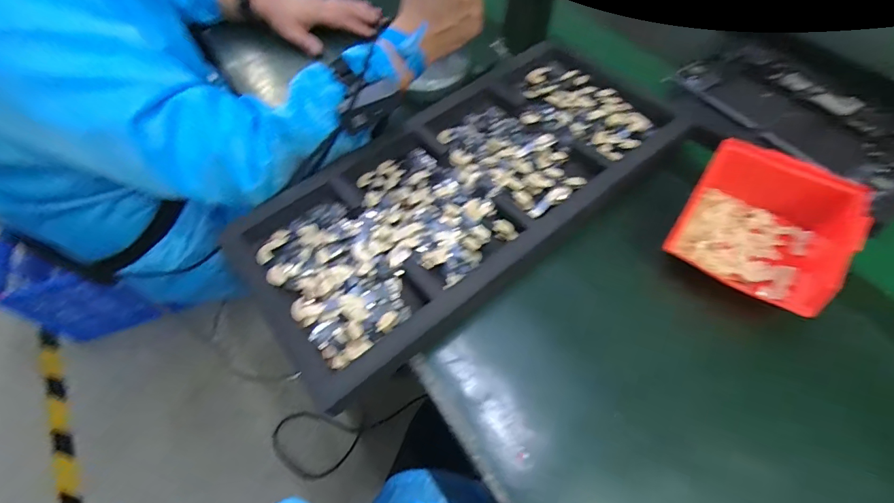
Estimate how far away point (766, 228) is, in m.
0.356
